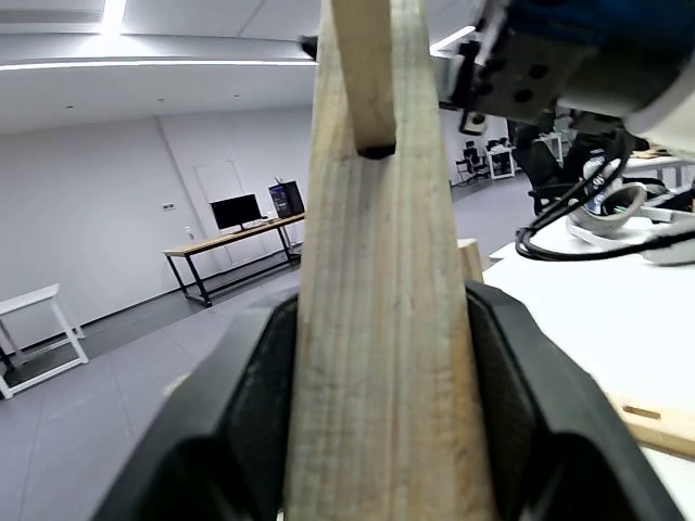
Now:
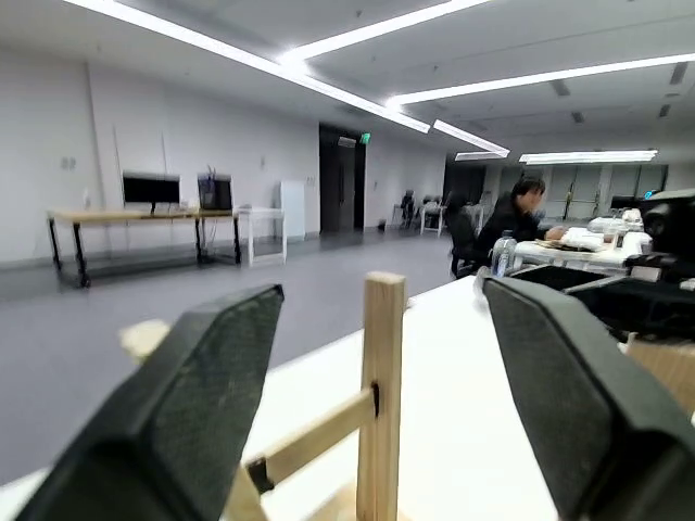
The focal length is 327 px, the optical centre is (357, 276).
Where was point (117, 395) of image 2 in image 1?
on the gripper
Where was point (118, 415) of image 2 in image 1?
on the gripper
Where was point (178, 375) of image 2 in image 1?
on the gripper
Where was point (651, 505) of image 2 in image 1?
on the gripper
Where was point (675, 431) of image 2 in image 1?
on the gripper
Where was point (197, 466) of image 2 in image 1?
on the gripper
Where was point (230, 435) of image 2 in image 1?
on the gripper
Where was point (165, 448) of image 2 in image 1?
on the gripper
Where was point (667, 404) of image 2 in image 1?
on the gripper
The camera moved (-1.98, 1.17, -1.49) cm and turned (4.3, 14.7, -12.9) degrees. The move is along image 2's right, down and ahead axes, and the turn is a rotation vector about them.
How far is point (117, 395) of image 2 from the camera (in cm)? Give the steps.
Same point in image 1: it moves with the camera, so can't triangulate
Estimated depth ≈ 5.2 cm
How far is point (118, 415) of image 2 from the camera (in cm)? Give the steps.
Same point in image 1: it moves with the camera, so can't triangulate
Estimated depth ≈ 4.8 cm
